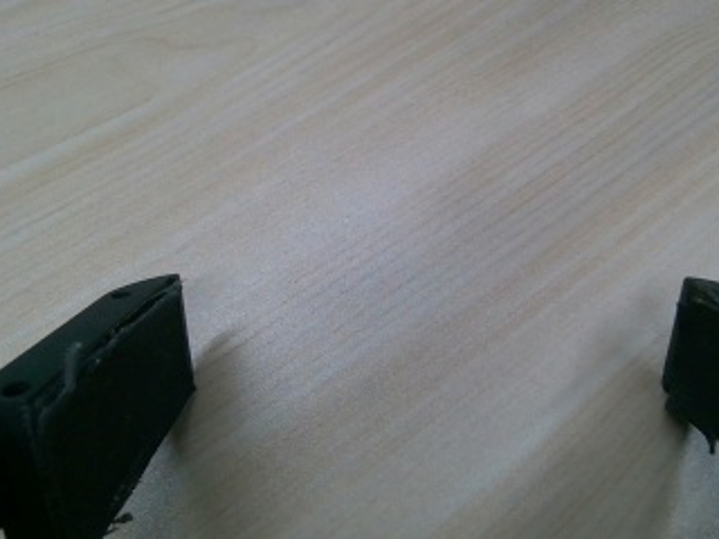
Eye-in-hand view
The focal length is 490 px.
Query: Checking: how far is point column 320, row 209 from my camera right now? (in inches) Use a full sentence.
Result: Point column 320, row 209 appears at a camera distance of 4.7 inches.
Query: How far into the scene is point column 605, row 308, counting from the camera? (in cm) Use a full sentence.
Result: From the lens, point column 605, row 308 is about 10.6 centimeters away.
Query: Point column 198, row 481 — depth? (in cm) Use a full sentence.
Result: The camera sees point column 198, row 481 at a depth of 9.6 centimeters.
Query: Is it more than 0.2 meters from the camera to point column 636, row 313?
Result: nope
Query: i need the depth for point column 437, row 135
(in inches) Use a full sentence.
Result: The depth of point column 437, row 135 is 5.1 inches.
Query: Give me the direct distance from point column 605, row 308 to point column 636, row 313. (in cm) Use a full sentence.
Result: Point column 605, row 308 and point column 636, row 313 sit about 0.7 centimeters from each other.
